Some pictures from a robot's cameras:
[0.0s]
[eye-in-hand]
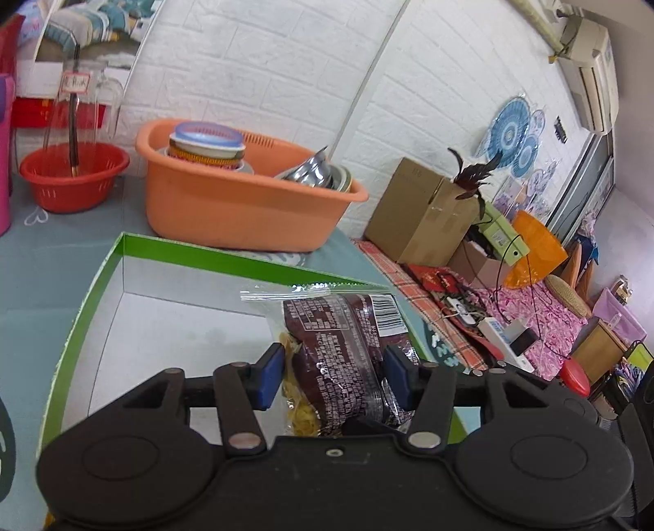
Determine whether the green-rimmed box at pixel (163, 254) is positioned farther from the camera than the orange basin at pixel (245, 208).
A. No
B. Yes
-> A. No
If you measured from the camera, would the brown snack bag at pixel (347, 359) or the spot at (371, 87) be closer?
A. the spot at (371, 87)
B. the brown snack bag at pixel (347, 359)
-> B. the brown snack bag at pixel (347, 359)
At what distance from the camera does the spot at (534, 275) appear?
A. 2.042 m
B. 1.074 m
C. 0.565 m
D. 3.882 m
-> B. 1.074 m
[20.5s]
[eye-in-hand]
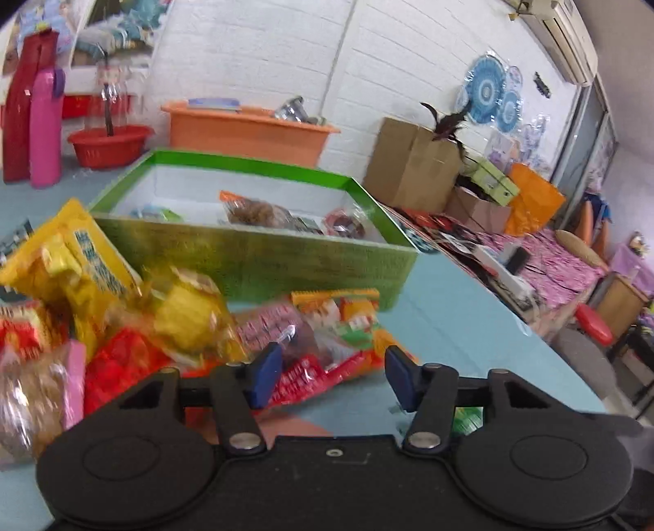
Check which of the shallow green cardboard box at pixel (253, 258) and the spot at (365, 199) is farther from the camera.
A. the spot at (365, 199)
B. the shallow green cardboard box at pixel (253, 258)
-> A. the spot at (365, 199)
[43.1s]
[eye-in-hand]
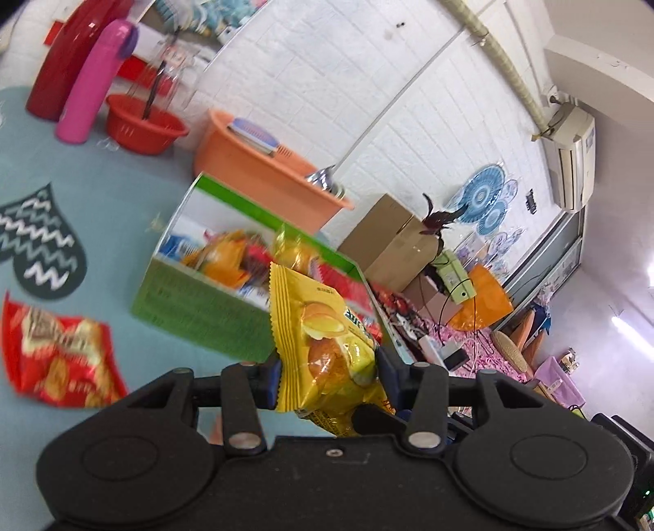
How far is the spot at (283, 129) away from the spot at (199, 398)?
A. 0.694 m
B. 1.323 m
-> A. 0.694 m
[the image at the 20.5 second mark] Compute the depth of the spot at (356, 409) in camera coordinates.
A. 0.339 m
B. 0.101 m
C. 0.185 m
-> C. 0.185 m
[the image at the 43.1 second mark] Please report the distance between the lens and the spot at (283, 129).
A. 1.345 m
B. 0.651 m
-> B. 0.651 m
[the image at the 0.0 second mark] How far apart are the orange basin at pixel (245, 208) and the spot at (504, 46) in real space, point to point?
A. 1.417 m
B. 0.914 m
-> B. 0.914 m
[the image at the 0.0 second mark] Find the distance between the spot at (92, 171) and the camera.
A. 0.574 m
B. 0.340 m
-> B. 0.340 m
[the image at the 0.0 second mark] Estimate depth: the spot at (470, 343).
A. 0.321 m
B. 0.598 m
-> B. 0.598 m
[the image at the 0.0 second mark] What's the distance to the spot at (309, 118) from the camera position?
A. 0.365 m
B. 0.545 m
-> B. 0.545 m
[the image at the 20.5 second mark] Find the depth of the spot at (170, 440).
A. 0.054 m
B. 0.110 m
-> A. 0.054 m
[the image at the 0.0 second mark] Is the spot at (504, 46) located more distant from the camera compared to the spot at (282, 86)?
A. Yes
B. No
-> A. Yes
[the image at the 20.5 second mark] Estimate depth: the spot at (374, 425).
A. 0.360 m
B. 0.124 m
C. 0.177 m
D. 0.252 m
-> C. 0.177 m
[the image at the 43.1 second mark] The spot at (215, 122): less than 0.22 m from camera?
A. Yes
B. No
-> B. No
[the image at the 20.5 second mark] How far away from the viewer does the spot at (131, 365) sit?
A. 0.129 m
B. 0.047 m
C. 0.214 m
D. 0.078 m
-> A. 0.129 m
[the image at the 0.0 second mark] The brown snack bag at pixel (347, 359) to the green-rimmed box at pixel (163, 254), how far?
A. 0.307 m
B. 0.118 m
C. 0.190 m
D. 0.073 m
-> C. 0.190 m
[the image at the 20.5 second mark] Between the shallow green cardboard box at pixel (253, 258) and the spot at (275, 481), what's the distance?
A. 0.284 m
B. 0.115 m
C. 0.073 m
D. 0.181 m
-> D. 0.181 m
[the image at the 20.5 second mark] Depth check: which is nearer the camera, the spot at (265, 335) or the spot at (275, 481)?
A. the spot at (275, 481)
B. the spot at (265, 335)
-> A. the spot at (275, 481)
